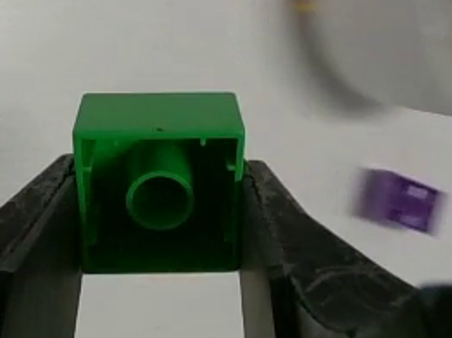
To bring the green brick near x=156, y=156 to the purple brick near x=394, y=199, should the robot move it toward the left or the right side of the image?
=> right
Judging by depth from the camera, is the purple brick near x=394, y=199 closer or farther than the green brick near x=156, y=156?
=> farther
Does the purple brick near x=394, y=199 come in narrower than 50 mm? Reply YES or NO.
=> YES
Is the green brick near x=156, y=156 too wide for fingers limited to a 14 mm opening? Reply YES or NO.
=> YES
